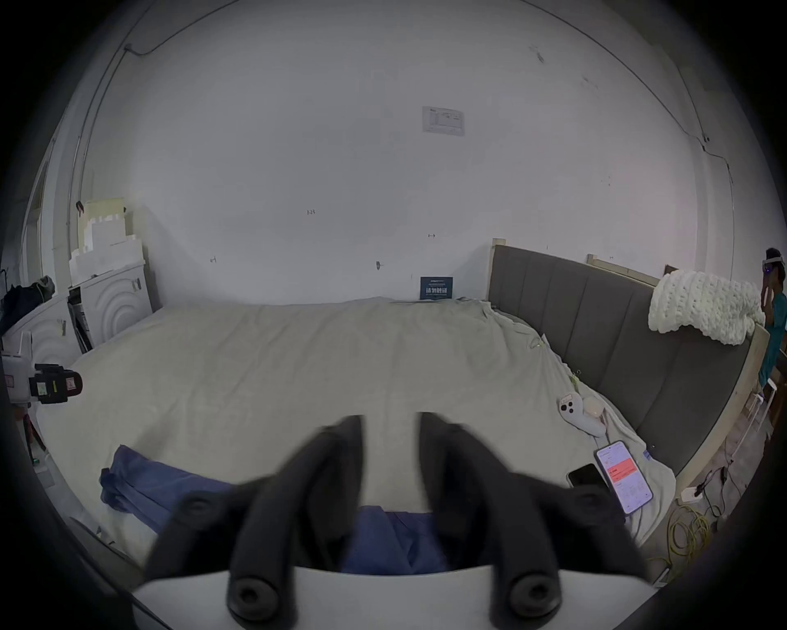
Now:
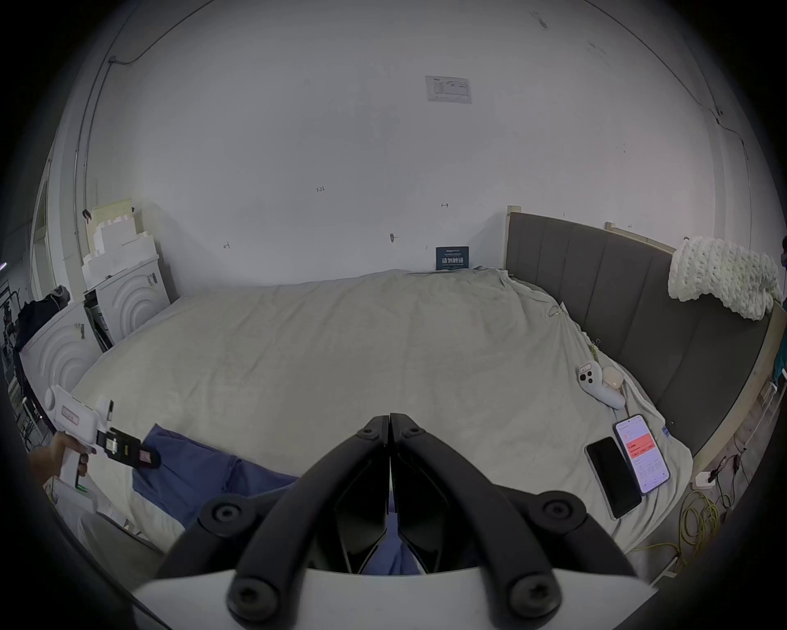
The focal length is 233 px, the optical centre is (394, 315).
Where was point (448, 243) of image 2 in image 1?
[432, 273]
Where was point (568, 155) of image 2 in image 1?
[554, 189]
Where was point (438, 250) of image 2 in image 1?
[422, 279]
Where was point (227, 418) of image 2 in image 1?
[207, 439]
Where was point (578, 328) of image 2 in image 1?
[559, 360]
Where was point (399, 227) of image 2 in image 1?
[385, 255]
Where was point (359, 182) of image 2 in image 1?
[350, 208]
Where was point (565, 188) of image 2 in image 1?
[549, 221]
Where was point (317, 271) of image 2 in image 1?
[302, 294]
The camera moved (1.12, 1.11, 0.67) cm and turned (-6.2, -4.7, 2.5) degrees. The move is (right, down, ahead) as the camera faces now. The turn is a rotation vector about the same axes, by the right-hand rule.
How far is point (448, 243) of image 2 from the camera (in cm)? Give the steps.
Same point in image 1: (432, 273)
Lens distortion: small
With the camera's turn undone = (432, 273) rotated by (6.2, 4.7, -2.5) degrees = (451, 243)
Shift in x = 451 − 448 = 3 px, too small to triangulate
Depth by eye ≈ 114.6 cm
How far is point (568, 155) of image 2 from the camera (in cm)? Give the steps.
Same point in image 1: (554, 189)
Lens distortion: too large to triangulate
Depth by eye ≈ 87.6 cm
